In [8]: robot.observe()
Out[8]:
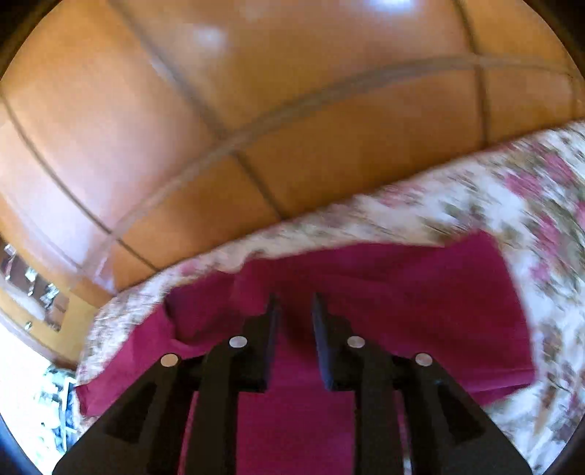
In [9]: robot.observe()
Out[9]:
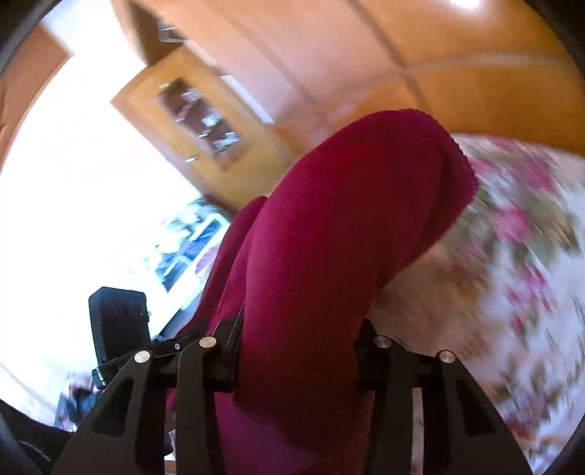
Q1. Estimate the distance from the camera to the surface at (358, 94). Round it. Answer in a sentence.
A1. That's 18 in.

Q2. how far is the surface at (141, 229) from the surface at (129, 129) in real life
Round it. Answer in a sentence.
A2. The distance is about 41 in.

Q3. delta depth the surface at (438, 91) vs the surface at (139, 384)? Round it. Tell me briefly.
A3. About 9 in.

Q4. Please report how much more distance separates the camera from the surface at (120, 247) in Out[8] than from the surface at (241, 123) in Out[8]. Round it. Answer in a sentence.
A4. That's about 7 in.

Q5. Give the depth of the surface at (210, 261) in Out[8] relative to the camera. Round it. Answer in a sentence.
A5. Its depth is about 14 in.

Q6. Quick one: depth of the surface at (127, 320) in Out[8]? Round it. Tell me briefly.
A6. Roughly 15 in.

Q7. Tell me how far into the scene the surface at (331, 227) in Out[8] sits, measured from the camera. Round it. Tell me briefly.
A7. Estimated at 10 in.

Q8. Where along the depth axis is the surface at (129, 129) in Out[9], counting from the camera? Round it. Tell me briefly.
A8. Somewhere near 62 in.

